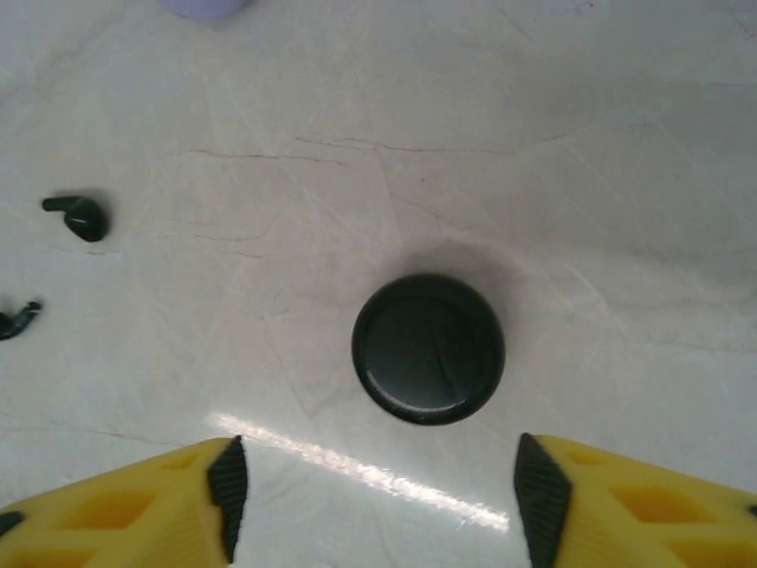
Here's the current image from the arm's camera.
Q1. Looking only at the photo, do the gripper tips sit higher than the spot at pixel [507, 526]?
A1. yes

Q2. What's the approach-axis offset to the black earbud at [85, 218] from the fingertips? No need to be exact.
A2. 11 centimeters

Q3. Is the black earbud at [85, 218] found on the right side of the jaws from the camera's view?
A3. no

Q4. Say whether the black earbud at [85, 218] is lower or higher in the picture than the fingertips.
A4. higher

